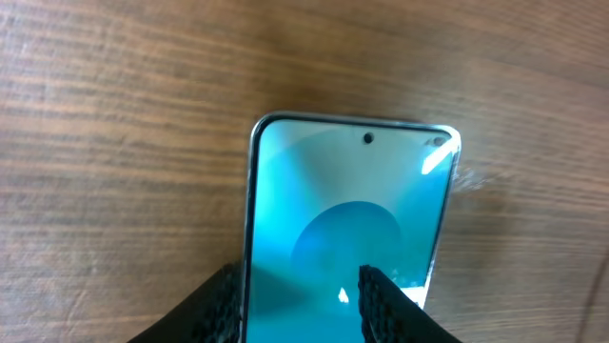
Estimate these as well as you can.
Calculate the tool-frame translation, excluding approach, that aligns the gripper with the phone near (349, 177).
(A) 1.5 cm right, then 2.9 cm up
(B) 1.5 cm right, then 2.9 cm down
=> A
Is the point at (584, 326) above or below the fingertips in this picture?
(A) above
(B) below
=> B
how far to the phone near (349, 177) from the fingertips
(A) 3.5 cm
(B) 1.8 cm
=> A
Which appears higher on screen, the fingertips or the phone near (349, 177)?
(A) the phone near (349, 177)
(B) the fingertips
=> A
